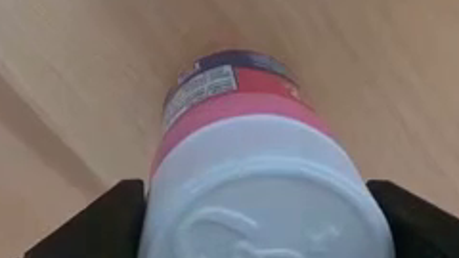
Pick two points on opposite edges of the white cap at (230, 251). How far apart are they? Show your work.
Real size ≈ 3.6 cm
Edges: (142, 251), (393, 251)
Size in pixels = 393 - 142 = 251 px
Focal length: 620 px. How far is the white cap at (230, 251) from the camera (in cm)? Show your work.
Distance from the camera = focal length × real size / size in pixels = 620 × 3.6 / 251 = 8.9 cm
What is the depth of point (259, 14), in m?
0.173
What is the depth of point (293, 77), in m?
0.177
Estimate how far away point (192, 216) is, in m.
0.085
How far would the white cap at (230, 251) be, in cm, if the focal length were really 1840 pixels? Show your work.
Distance from the camera = focal length × real size / size in pixels = 1840 × 3.6 / 251 = 26.4 cm
